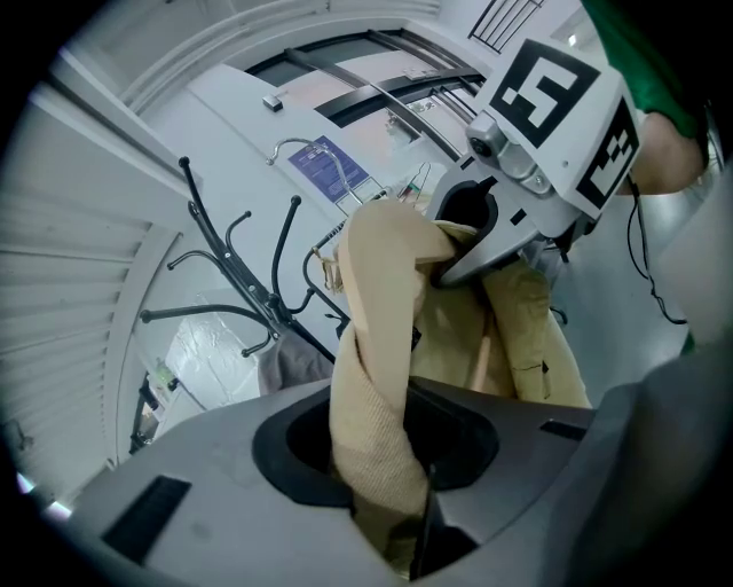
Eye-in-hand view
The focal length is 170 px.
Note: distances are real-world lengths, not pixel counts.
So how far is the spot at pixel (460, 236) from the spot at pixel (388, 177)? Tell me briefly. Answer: About 108.9 centimetres, straight-line.
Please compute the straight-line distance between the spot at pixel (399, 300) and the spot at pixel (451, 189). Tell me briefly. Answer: About 11.4 centimetres.
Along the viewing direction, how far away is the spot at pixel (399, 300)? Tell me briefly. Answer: Depth: 9.6 centimetres.
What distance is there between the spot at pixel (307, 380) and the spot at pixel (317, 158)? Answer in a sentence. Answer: I get 120.6 centimetres.
